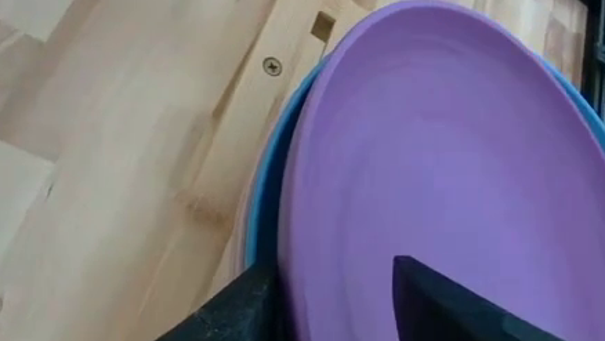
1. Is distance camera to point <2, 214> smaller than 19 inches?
Yes.
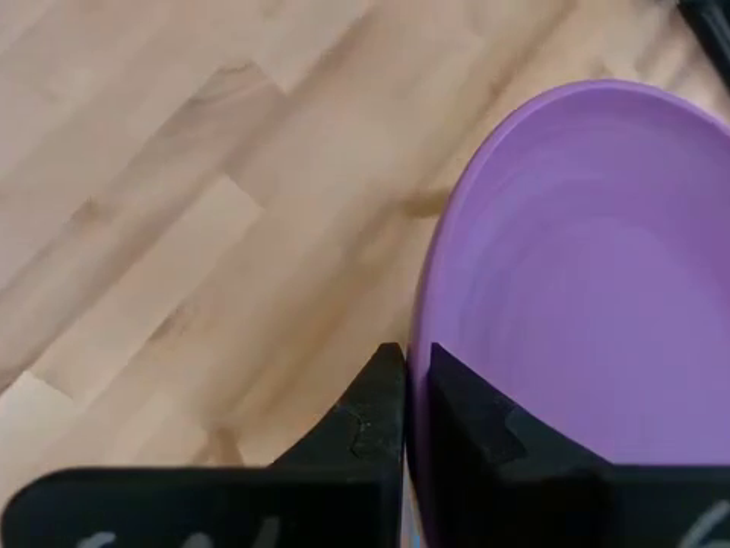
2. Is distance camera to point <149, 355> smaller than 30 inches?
Yes.
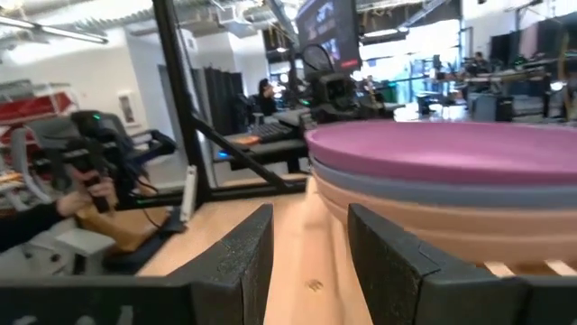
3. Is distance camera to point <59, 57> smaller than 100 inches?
No.
